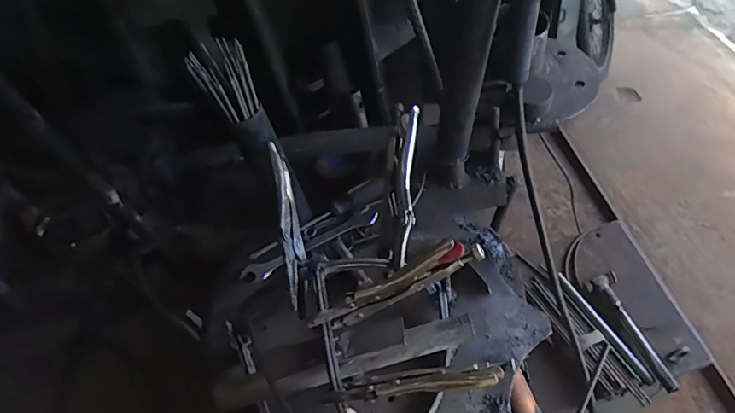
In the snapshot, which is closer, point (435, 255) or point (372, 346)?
point (435, 255)

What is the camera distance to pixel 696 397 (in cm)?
116.0

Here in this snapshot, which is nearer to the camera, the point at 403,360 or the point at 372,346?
the point at 372,346

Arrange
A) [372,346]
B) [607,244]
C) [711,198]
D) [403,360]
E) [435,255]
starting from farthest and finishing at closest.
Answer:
[711,198] → [607,244] → [403,360] → [372,346] → [435,255]

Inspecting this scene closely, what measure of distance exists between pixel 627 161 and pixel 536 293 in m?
1.146

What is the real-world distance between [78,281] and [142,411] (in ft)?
2.438

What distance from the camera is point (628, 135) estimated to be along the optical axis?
183.0 cm

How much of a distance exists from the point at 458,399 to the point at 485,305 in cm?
12.3

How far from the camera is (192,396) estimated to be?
1230mm

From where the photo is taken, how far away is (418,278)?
17.91 inches

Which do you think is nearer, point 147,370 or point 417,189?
point 417,189

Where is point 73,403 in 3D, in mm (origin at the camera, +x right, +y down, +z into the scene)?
(-689, 471, 1217)

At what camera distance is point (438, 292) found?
0.575 m

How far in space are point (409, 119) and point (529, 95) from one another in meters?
0.207

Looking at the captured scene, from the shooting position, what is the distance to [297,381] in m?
0.522

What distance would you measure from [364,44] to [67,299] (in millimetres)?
1558

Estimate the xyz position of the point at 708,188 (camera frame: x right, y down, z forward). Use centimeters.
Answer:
(125.3, -6.9, 162.8)

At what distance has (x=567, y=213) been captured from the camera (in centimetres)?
159.9

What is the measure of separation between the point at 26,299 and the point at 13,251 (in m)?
0.180

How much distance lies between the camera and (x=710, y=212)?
155.1 cm

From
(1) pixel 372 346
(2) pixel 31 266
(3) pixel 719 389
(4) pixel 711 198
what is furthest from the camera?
(2) pixel 31 266

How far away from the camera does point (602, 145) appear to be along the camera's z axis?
1.840 meters

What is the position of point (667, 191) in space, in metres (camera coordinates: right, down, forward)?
(1.102, -0.056, 1.642)
